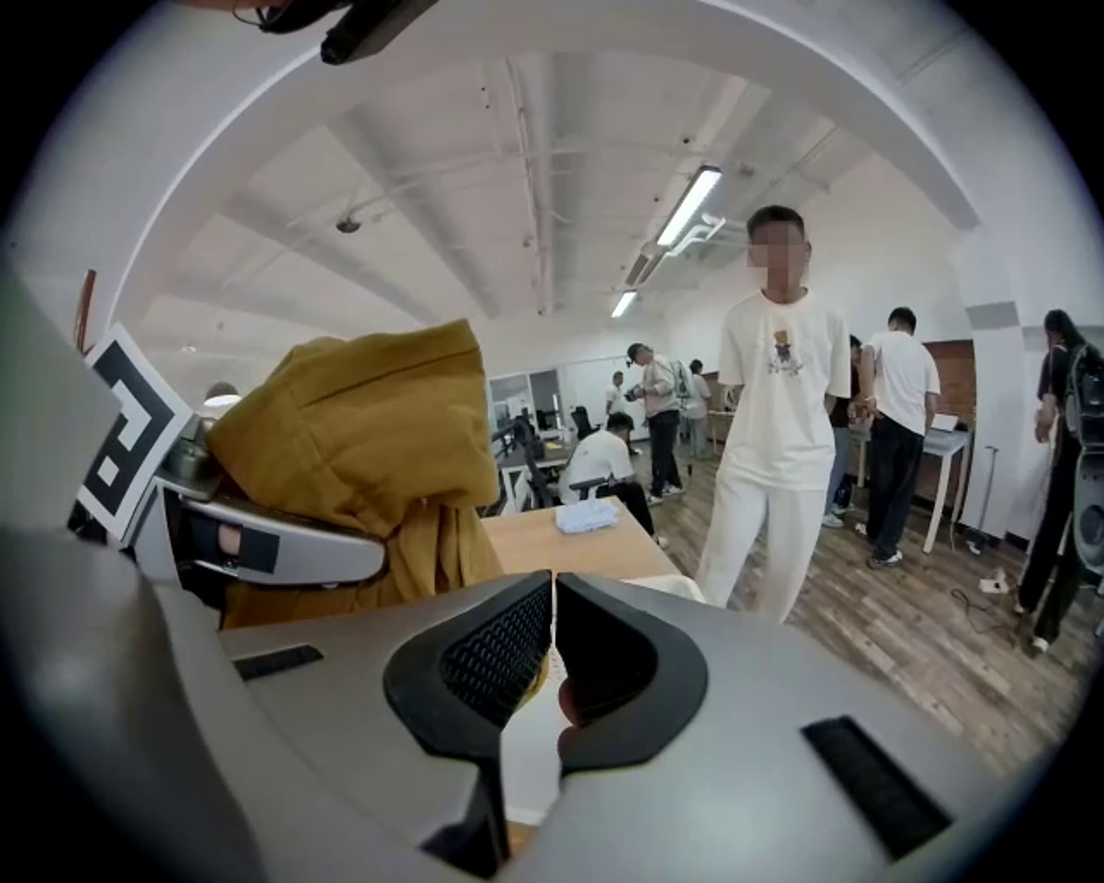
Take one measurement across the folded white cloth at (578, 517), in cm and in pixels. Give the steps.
Actual size ≈ 22.2 cm
Endpoints: (555, 522), (616, 509)
Apparent size = √((616 - 555)² + (522 - 509)²) = 62 px
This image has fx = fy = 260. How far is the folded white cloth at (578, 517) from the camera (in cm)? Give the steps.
Distance from the camera = focal length × actual size / apparent size = 260 × 22.2 / 62 = 93.1 cm
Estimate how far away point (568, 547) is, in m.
0.776
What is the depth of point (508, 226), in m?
2.559
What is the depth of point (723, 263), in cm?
308.6
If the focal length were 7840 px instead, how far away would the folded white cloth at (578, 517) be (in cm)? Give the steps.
Distance from the camera = focal length × actual size / apparent size = 7840 × 22.2 / 62 = 2807.2 cm
